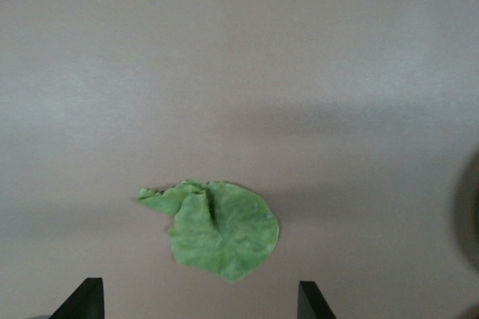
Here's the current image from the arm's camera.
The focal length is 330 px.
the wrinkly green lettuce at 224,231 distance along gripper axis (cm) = 18
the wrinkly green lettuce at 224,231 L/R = right
